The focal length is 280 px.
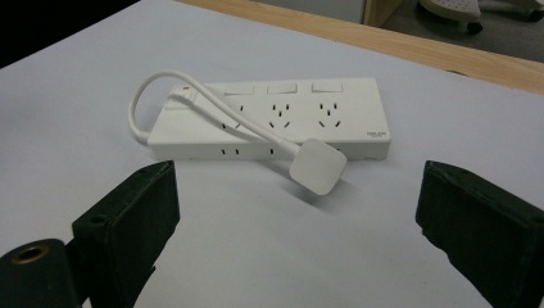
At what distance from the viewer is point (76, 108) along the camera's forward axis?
337 millimetres

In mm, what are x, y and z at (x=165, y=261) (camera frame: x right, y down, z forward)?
(-78, 78, 204)

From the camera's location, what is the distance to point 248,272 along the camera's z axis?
0.194 meters

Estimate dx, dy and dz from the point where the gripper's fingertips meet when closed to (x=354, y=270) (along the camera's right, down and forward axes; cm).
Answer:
(4.8, 7.0, 7.5)

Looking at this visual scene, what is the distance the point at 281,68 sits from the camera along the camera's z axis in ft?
1.126

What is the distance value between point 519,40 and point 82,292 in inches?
74.67

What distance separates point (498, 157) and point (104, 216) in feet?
0.934

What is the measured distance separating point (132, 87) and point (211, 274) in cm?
26.6

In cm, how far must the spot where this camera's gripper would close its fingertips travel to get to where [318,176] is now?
9.9

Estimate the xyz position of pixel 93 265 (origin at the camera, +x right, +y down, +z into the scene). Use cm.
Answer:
(-3.9, 2.4, 6.1)

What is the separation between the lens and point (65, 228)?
0.759 ft

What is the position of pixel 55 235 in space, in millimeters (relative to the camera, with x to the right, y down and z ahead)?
(-177, 67, 228)

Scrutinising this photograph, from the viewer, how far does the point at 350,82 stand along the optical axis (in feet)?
0.900

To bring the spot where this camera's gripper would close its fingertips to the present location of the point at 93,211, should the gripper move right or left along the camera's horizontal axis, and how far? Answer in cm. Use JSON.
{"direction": "left", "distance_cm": 5.0}

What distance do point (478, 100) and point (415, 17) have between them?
1628 millimetres

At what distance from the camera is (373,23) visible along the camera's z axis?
56.94 inches

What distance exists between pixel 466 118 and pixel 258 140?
0.653ft

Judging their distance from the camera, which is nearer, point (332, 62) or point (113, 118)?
point (113, 118)

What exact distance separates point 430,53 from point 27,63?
0.587m

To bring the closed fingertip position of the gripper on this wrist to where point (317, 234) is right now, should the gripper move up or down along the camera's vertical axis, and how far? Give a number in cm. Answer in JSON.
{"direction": "down", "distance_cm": 5.1}

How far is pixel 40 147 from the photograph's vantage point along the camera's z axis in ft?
0.977

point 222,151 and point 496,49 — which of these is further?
point 496,49

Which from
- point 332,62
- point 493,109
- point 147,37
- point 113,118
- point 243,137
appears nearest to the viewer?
point 243,137

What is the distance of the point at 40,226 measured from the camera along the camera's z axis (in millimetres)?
235

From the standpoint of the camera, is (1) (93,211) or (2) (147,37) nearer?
(1) (93,211)

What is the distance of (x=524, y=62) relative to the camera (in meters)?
0.338

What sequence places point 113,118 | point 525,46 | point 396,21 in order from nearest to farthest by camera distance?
point 113,118
point 525,46
point 396,21
